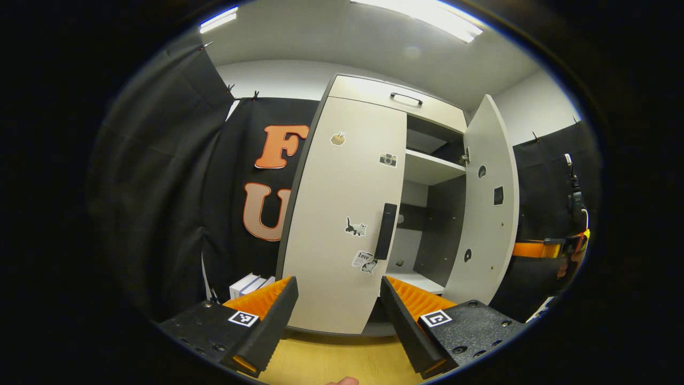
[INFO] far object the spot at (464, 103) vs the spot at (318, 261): the spot at (464, 103)
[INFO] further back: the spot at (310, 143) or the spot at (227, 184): the spot at (227, 184)
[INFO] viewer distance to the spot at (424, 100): 46.6 centimeters
